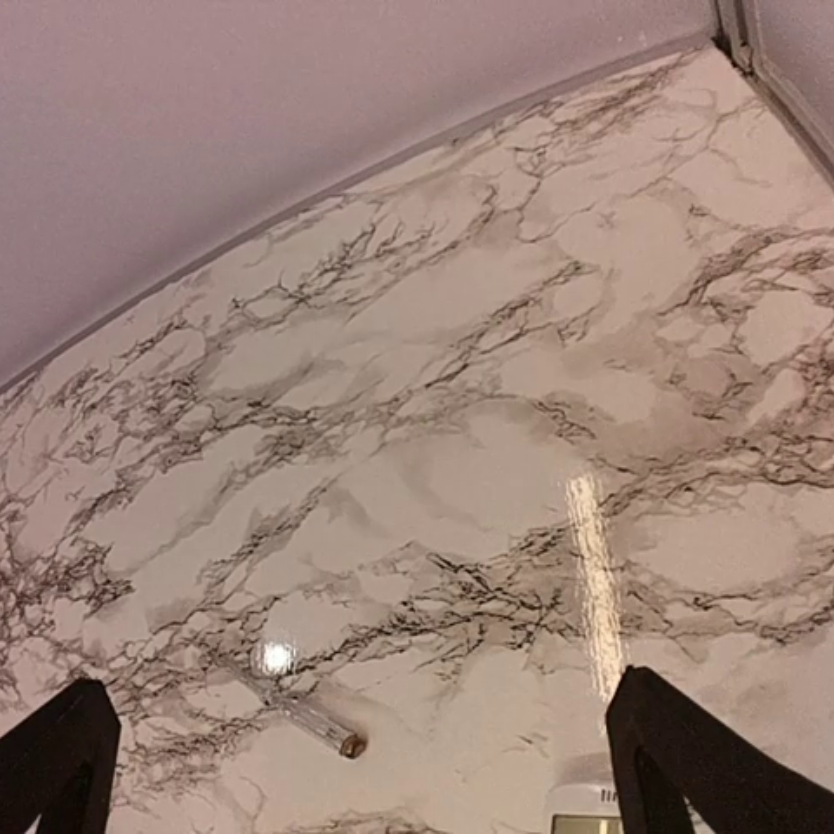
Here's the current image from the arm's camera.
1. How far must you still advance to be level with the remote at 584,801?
Approx. 5.2 cm.
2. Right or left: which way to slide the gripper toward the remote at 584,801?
Right.
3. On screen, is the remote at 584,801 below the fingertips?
Yes.
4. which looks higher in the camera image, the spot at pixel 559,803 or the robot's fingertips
The robot's fingertips.
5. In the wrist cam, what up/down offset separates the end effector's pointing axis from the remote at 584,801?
15.8 cm down.
